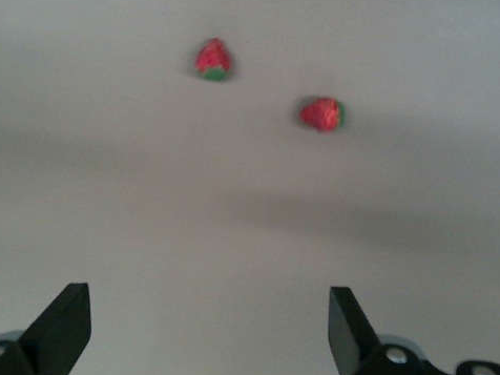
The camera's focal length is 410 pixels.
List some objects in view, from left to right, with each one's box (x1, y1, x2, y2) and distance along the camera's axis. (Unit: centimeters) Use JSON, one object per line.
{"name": "red strawberry", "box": [194, 38, 230, 81], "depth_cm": 34.5}
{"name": "red strawberry", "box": [299, 97, 345, 132], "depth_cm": 35.8}

